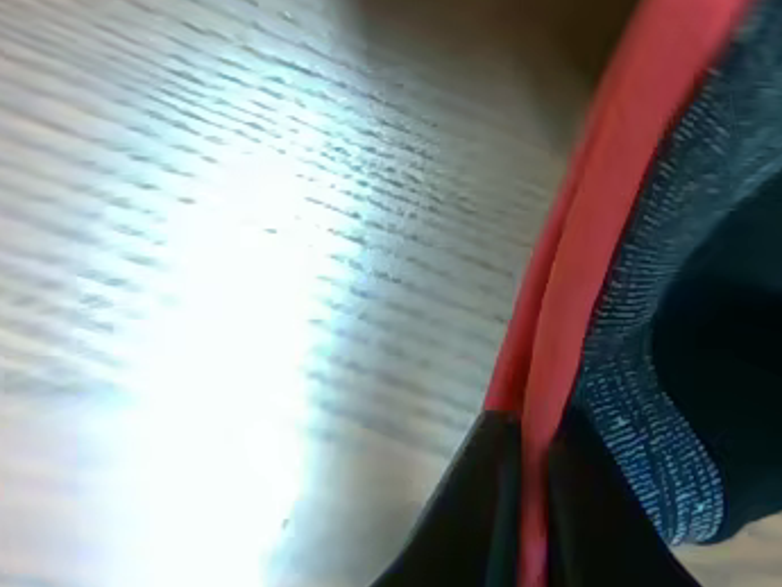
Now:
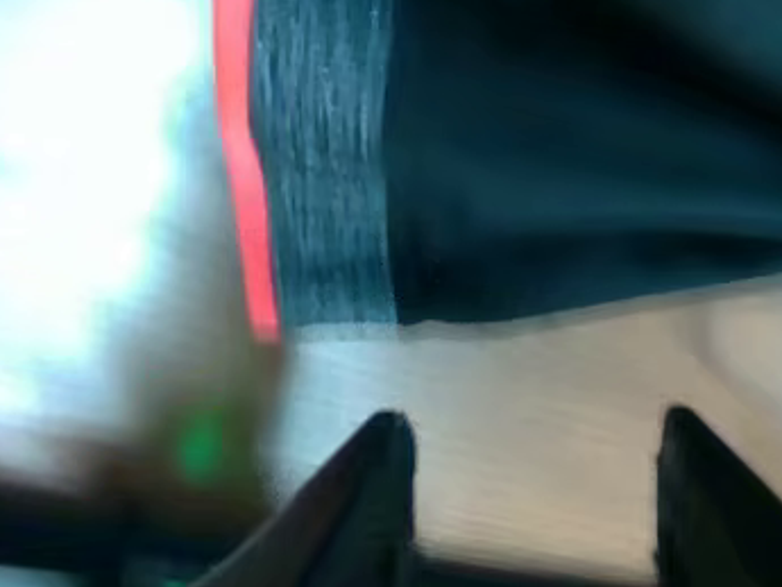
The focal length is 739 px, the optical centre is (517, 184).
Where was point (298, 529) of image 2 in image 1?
on the gripper
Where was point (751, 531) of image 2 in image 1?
on the gripper
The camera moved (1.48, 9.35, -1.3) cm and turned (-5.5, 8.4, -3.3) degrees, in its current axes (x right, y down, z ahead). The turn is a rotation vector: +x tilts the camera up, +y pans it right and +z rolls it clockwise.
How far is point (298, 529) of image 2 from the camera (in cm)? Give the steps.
Same point in image 1: it moves with the camera, so can't triangulate
Depth by eye ≈ 6.6 cm
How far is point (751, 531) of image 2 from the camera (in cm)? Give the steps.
Same point in image 1: it moves with the camera, so can't triangulate
Depth by eye ≈ 6.0 cm
